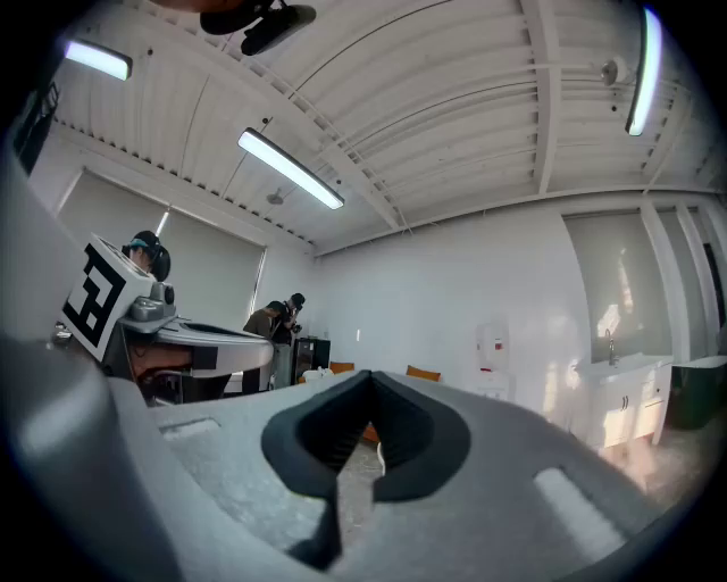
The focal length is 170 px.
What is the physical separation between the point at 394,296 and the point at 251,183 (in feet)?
8.792

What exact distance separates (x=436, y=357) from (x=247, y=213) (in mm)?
3729

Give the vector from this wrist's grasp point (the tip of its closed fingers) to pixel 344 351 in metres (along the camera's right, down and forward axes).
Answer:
(-0.347, 1.078, 2.674)

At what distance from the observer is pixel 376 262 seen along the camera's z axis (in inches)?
115.08

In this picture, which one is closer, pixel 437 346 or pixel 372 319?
pixel 437 346

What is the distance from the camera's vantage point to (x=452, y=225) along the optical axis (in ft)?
7.497

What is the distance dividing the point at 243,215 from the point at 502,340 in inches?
159.70

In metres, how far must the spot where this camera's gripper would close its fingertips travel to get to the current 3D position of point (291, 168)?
1.832

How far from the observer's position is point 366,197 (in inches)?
78.82

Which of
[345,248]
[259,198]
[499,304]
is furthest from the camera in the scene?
[345,248]

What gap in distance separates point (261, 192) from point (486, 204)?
3182 mm

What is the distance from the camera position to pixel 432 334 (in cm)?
206.6

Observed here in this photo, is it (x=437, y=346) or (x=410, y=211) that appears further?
(x=410, y=211)

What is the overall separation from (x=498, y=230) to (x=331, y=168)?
2274 mm

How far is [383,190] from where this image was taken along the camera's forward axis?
84.32 inches

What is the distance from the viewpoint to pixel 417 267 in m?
2.453

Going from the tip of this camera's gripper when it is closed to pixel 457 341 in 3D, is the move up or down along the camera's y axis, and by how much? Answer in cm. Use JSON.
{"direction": "down", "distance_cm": 62.6}

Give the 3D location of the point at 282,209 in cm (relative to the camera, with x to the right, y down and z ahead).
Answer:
(-139.9, -126.6, 257.7)

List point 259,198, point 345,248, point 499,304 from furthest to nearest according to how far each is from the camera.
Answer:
point 345,248 > point 259,198 > point 499,304

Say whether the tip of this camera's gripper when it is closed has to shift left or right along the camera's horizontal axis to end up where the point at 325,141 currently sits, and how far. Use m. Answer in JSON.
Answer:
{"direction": "left", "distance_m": 0.397}

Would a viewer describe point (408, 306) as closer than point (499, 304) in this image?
No

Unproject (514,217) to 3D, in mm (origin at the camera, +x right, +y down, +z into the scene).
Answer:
(1978, -900, 1777)

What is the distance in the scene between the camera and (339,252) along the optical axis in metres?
3.579

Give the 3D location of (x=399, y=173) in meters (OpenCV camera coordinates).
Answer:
(0.409, -1.361, 1.852)

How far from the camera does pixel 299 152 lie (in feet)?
5.201

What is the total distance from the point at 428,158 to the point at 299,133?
137.1 centimetres

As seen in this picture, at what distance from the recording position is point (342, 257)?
346.8 cm
